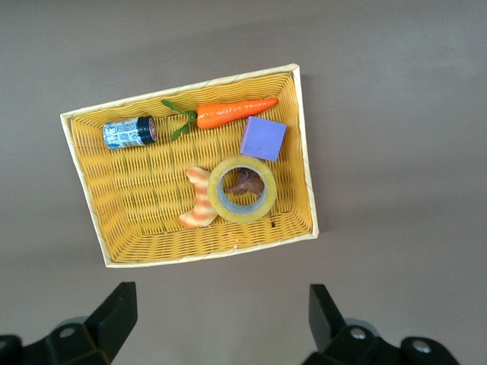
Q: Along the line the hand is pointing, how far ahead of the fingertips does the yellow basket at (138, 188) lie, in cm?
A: I'd say 39.9 centimetres.
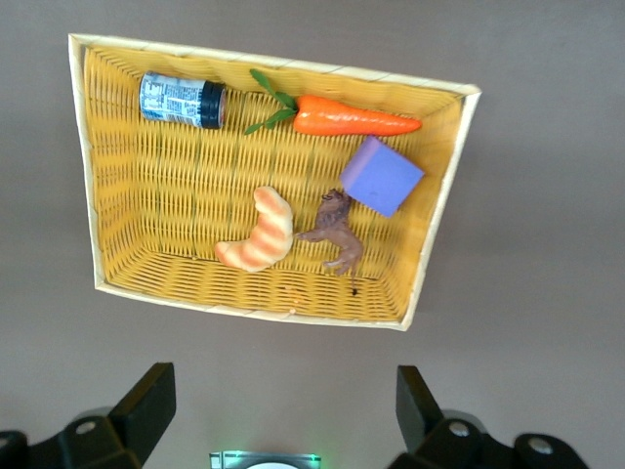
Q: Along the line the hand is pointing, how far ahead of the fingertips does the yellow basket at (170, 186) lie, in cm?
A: I'd say 30.8 centimetres.
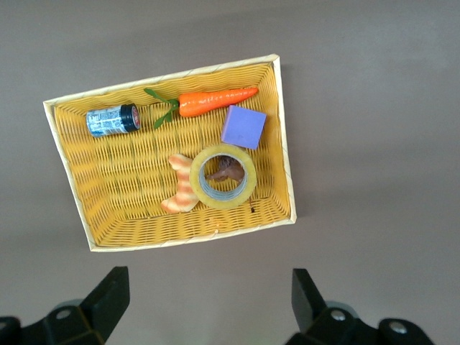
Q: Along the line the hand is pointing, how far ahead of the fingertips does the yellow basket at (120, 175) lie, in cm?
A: I'd say 38.3 centimetres.
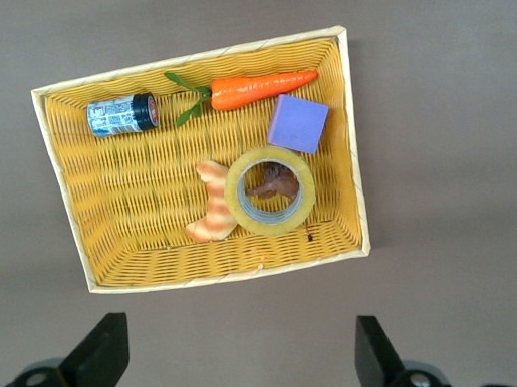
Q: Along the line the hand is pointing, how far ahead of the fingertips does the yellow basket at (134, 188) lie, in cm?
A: I'd say 40.0 centimetres.
